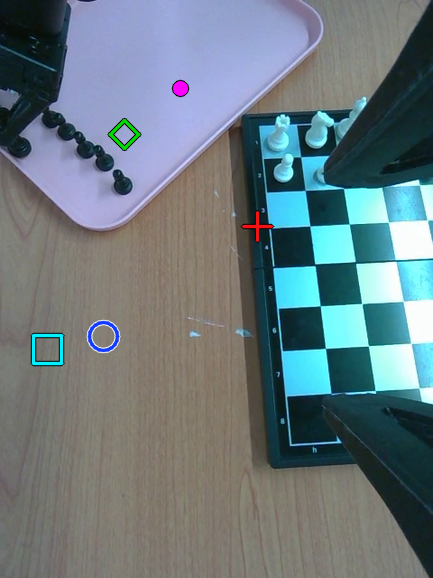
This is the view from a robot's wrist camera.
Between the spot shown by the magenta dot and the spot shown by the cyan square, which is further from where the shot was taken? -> The spot shown by the magenta dot.
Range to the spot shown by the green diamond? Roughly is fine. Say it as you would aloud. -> Thirty-two centimetres.
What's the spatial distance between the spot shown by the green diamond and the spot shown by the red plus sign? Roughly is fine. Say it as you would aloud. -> Fifteen centimetres.
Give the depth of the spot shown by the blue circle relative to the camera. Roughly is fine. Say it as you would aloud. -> Twenty-seven centimetres.
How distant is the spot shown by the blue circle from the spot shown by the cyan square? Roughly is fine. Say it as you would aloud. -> Four centimetres.
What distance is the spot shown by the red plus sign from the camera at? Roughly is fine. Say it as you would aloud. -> Twenty-eight centimetres.
